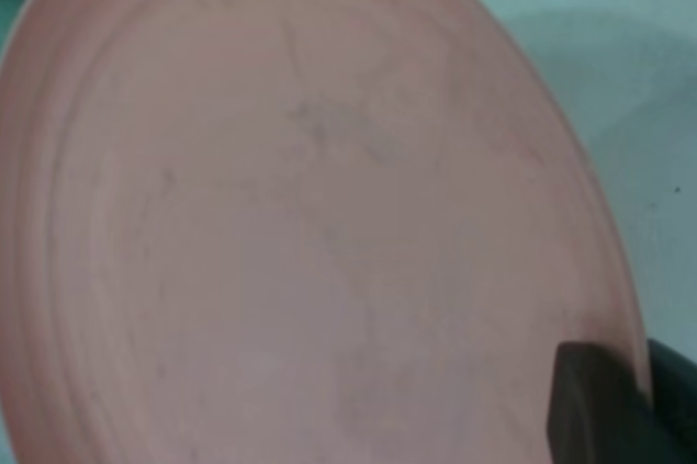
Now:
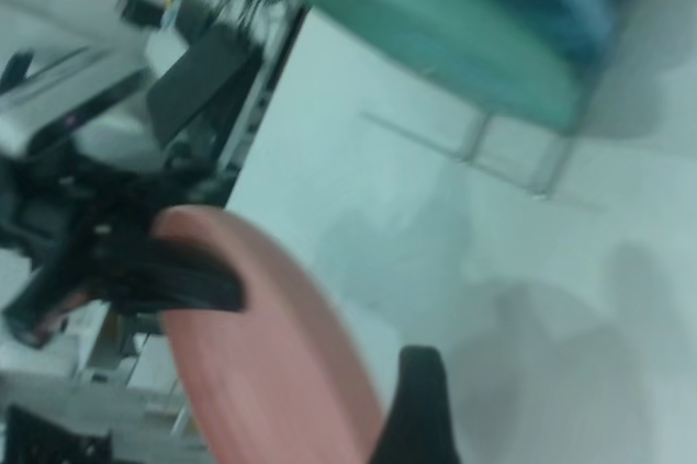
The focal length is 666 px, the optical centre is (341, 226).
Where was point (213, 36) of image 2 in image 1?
out of view
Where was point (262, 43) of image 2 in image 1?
out of view
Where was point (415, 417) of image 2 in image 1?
on the gripper
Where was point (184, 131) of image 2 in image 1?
out of view
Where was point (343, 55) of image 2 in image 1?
out of view
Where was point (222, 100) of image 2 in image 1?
out of view
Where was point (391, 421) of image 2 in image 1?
on the gripper
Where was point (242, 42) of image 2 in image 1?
out of view
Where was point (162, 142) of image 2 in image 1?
out of view
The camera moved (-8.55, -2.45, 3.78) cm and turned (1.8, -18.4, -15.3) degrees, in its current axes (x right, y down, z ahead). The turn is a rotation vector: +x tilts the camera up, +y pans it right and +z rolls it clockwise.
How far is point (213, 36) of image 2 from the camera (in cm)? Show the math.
Same point in image 1: out of view, so can't triangulate
Depth by eye ≈ 154.9 cm
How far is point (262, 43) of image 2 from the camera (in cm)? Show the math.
Same point in image 1: out of view, so can't triangulate
Depth by eye ≈ 146.3 cm
